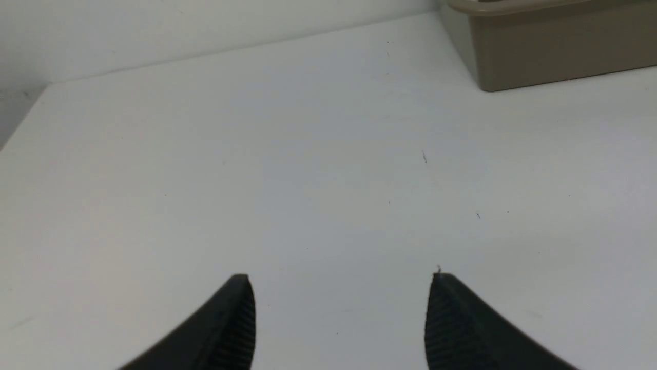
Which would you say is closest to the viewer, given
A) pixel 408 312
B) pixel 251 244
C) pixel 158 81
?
pixel 408 312

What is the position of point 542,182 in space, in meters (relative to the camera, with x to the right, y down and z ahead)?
(0.147, -0.006, 0.322)

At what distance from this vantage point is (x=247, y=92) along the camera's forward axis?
46.6 centimetres

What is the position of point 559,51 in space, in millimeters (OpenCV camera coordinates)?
(184, -112, 375)

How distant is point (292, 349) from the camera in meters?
0.255

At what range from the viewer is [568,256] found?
276mm

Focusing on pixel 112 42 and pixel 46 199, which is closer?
pixel 46 199

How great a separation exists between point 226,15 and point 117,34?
0.124m

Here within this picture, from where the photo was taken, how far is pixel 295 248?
1.010 feet

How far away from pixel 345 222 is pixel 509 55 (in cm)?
19.3

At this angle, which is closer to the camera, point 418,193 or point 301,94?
point 418,193

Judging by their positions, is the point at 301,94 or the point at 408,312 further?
the point at 301,94

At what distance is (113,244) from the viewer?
33.4 cm

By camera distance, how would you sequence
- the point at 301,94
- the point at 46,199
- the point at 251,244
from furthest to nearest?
the point at 301,94
the point at 46,199
the point at 251,244

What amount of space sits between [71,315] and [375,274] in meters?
0.192

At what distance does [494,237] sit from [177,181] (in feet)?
0.803

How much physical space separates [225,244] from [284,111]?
16.0 centimetres

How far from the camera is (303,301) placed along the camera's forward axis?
0.910 feet

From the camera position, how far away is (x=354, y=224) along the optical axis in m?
0.317

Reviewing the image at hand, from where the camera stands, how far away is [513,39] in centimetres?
35.8

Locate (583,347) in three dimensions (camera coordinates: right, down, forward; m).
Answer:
(0.128, 0.079, 0.235)

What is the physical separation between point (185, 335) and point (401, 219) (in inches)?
9.49

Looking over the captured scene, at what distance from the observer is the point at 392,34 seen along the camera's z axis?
0.520m
